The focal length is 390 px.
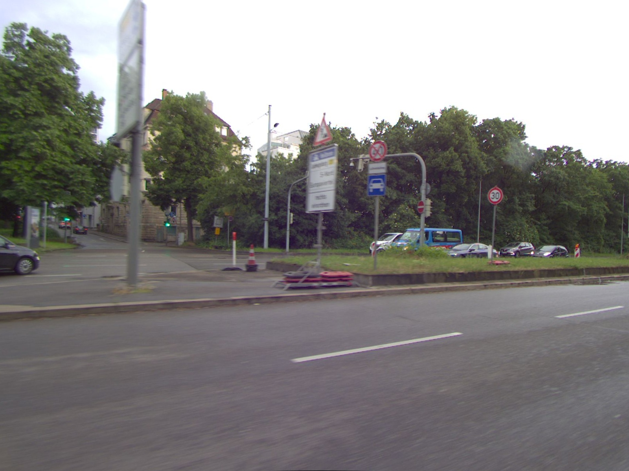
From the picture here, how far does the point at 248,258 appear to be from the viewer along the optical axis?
14834 mm

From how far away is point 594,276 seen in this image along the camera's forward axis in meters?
16.3

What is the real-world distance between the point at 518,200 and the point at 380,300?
4936 centimetres

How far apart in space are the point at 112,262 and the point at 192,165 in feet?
91.0

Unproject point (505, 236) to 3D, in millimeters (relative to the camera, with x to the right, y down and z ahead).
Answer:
(23809, 96, 47794)

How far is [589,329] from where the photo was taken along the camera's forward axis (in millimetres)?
6381

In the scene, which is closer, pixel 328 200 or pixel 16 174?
pixel 328 200

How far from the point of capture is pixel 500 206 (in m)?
51.1

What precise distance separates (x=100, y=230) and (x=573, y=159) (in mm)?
77297

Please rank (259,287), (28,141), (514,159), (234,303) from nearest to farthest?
(234,303) < (259,287) < (28,141) < (514,159)

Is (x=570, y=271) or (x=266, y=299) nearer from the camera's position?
(x=266, y=299)

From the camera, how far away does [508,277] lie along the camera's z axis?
539 inches

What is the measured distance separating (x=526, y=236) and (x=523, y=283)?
132 feet

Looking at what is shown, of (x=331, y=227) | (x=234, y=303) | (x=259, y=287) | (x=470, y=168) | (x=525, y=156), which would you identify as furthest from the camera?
(x=525, y=156)

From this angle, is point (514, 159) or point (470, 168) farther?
point (514, 159)

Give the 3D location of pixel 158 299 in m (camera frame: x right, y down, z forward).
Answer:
(-2.87, 1.14, 7.17)

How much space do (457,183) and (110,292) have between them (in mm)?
40237

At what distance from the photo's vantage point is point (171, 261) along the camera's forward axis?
718 inches

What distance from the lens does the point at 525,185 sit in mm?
58795

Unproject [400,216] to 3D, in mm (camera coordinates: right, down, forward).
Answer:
(8822, -1923, 39368)

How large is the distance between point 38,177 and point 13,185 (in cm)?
312

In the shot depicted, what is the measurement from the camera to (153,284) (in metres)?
9.27

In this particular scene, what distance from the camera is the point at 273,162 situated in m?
37.3
